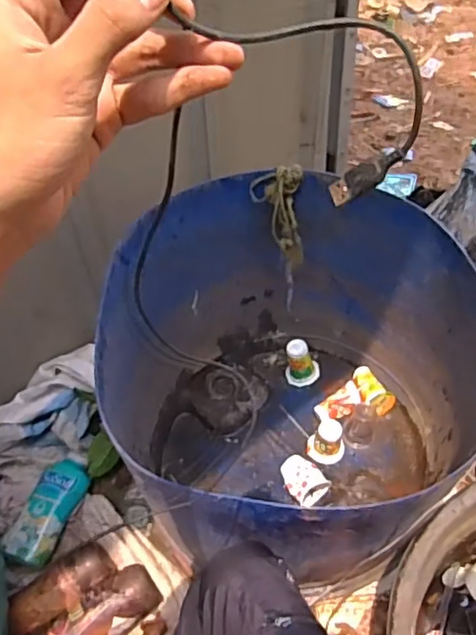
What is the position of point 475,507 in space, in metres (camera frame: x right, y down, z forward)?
(0.364, 0.292, 0.828)

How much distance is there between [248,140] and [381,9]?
1.685 metres

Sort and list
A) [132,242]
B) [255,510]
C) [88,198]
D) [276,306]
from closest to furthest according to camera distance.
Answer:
[255,510] → [132,242] → [88,198] → [276,306]

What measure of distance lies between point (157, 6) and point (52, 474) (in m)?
1.037

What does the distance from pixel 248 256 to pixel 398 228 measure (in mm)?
287

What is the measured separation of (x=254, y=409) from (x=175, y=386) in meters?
0.164

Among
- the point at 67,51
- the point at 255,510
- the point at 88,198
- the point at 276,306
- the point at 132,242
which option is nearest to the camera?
the point at 67,51

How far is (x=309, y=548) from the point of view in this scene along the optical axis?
0.713 m

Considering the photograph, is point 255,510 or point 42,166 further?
point 255,510

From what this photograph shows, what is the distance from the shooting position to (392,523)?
710 mm

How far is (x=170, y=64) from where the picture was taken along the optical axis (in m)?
0.286

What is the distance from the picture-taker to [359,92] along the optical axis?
6.767ft

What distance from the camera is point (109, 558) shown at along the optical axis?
1.048 meters

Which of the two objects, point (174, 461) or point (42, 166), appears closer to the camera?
point (42, 166)

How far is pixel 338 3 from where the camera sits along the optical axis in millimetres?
1107

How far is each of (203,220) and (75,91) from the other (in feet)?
2.497

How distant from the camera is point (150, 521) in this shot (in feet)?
3.604

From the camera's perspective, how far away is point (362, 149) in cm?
183.0

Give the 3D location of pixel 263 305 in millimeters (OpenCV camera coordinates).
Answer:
(59, -19, 1212)

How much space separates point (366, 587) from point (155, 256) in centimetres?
66.6

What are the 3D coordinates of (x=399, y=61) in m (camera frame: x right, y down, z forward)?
(0.614, -0.937, 2.225)

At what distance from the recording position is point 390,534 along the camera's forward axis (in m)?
0.742

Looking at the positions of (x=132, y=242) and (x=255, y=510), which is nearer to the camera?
(x=255, y=510)
